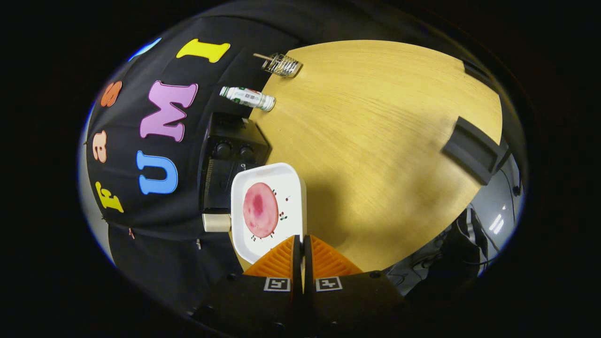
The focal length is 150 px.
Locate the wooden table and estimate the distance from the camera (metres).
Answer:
(376, 132), 0.217 metres

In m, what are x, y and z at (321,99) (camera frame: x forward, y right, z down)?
(0.307, 0.039, -0.195)

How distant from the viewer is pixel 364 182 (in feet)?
0.770

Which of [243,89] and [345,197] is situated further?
[243,89]

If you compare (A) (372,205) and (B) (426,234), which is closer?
(B) (426,234)

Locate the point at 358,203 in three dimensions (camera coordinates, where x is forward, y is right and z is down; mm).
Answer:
(241, 88, 55)

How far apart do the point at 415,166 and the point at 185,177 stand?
1039mm

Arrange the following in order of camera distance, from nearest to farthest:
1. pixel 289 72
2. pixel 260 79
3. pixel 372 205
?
pixel 372 205 → pixel 289 72 → pixel 260 79

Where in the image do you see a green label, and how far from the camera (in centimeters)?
(241, 99), 39.9 centimeters

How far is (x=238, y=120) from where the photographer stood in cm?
46.8

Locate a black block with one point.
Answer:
(473, 149)

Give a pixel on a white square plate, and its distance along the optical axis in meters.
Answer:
(292, 188), 0.177 meters

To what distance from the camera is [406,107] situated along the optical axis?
0.173 meters

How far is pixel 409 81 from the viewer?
0.158 m

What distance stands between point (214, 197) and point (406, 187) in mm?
523

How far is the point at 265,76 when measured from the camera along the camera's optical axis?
2.109 feet

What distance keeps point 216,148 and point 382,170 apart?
361mm

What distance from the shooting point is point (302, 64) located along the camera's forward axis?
371mm

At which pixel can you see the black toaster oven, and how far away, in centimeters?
[229,145], 34.7 centimeters

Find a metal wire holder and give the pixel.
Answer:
[282,64]

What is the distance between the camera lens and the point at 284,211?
179mm

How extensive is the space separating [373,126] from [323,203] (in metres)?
0.189

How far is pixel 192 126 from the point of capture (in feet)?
1.991
